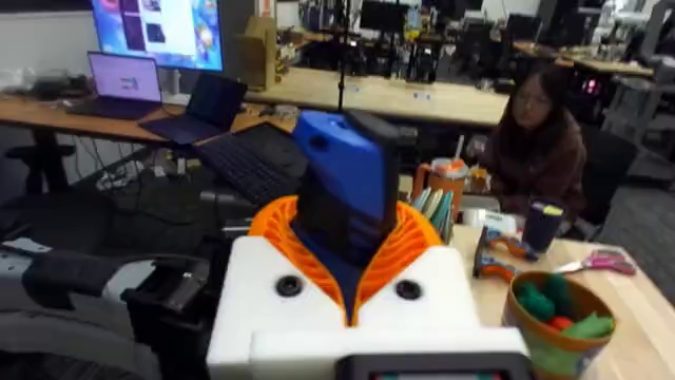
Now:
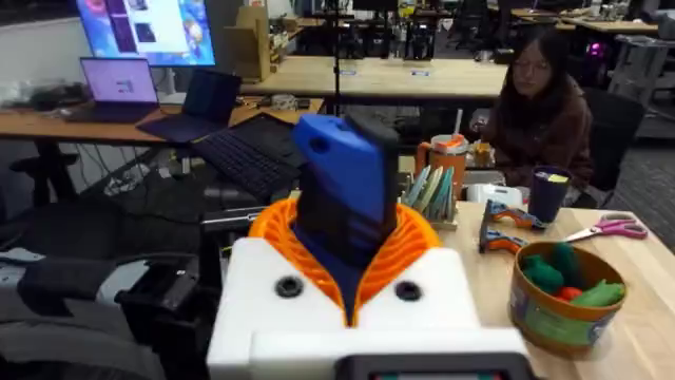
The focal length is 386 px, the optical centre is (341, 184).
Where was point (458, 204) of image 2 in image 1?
[454, 227]
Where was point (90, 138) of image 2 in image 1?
[90, 132]
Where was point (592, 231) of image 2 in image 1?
[583, 265]
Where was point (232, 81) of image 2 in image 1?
[238, 89]
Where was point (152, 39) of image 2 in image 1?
[162, 40]
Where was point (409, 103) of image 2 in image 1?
[409, 124]
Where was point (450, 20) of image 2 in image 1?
[453, 47]
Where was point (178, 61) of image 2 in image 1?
[186, 64]
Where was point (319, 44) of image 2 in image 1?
[323, 59]
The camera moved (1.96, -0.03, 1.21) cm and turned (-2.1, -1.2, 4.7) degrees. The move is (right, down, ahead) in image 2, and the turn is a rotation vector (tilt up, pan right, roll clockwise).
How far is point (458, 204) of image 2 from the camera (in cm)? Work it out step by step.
In image 1: (454, 227)
Lens distortion: small
With the camera's turn undone = (454, 227) rotated by (2.1, 1.2, -4.7) degrees = (465, 203)
Shift in x = 465 − 458 = 7 px, too small to triangulate
Depth ≈ 89.1 cm
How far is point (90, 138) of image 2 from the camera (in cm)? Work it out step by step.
In image 1: (90, 132)
Lens distortion: small
With the camera's turn undone = (90, 132) rotated by (2.1, 1.2, -4.7) degrees = (96, 139)
Shift in x = 96 − 90 = 6 px, too small to triangulate
Depth ≈ 167.5 cm
